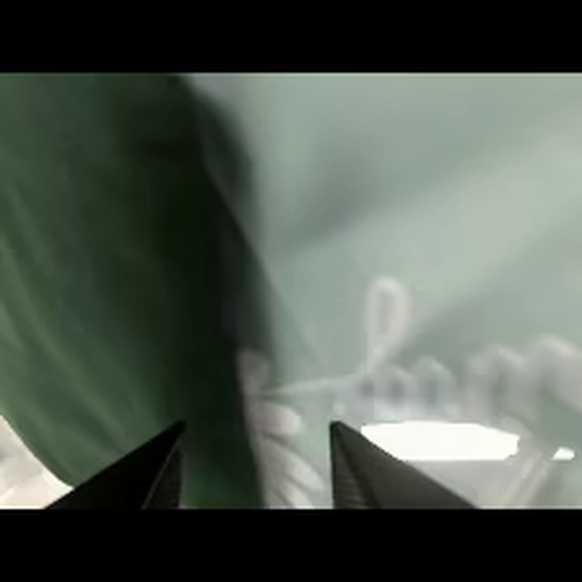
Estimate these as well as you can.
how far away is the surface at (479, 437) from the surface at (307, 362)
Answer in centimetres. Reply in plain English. The distance separating the surface at (307, 362) and the surface at (479, 437) is roughly 5.4 centimetres.
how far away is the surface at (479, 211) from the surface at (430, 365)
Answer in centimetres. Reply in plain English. The distance separating the surface at (430, 365) and the surface at (479, 211) is roughly 4.3 centimetres.
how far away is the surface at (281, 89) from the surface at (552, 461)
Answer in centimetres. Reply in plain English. The distance separating the surface at (552, 461) and the surface at (281, 89) is roughly 10.5 centimetres.
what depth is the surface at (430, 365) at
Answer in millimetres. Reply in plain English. Relative to the camera, the surface at (430, 365) sits at a depth of 145 millimetres.
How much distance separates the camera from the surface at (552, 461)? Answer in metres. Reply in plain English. Relative to the camera, the surface at (552, 461) sits at a depth of 0.135 metres.
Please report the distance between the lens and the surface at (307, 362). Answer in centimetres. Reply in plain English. The surface at (307, 362) sits 18.0 centimetres from the camera.
